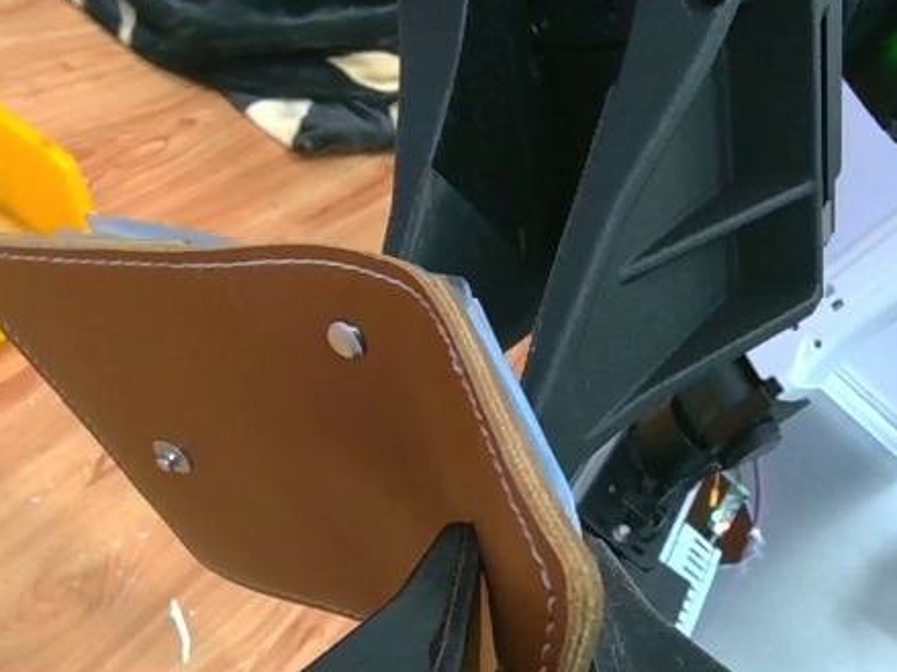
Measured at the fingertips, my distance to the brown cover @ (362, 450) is 3.4 cm.
